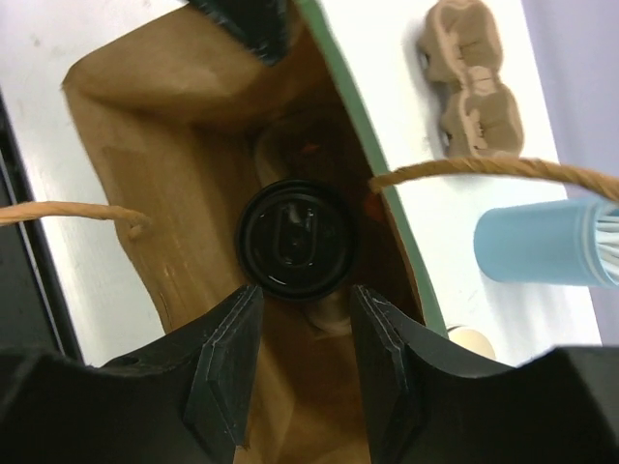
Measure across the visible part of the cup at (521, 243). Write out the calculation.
True size ≈ 14.7 cm
Edges: (474, 245), (596, 242)
Size in pixels = √((596 − 474)² + (245 − 242)²) = 122 px
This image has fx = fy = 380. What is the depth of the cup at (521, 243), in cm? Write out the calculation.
Distance = focal length × true size ÷ size in pixels = 380 × 14.7 ÷ 122 = 45.8 cm
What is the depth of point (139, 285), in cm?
35.0
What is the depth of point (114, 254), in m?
0.344
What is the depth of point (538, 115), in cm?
59.5
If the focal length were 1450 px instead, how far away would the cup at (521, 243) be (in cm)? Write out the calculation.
Distance = focal length × true size ÷ size in pixels = 1450 × 14.7 ÷ 122 = 174.7 cm
